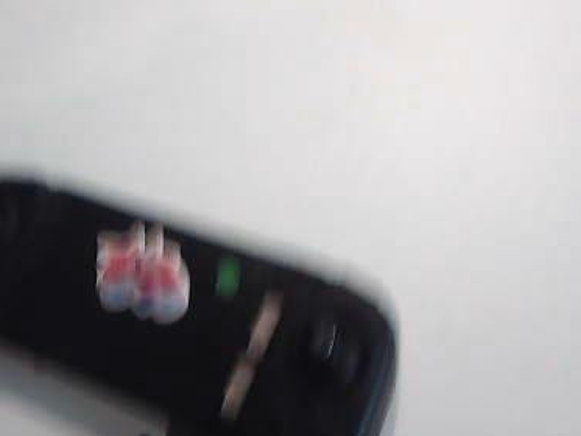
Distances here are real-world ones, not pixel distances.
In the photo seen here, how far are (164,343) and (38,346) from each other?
5.6cm

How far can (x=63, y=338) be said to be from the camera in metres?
0.29

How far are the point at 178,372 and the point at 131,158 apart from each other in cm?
12.6

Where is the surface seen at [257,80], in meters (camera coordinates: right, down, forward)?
(-0.016, -0.069, 0.352)

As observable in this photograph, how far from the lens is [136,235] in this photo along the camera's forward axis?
30.3 cm

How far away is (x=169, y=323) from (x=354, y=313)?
76mm

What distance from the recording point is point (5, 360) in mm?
332

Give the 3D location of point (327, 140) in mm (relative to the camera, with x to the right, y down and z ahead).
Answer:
(17, -36, 332)

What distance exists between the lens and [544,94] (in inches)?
12.42

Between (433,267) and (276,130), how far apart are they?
9.9 cm

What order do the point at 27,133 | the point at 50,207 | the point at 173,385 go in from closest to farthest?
the point at 173,385
the point at 50,207
the point at 27,133

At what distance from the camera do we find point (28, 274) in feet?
1.00

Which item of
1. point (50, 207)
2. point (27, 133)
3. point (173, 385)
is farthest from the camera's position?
point (27, 133)

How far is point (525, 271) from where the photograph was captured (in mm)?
292

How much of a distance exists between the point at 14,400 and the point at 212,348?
0.11m

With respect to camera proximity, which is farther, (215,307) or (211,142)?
(211,142)

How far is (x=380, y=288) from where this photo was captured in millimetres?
303

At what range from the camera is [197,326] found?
0.921ft

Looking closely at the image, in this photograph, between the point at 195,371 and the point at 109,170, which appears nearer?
the point at 195,371

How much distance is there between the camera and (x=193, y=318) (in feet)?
0.93

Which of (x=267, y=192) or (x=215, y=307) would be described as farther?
(x=267, y=192)

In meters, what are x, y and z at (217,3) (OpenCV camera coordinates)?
(-0.039, -0.115, 0.374)

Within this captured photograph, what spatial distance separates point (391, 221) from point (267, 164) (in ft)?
0.21
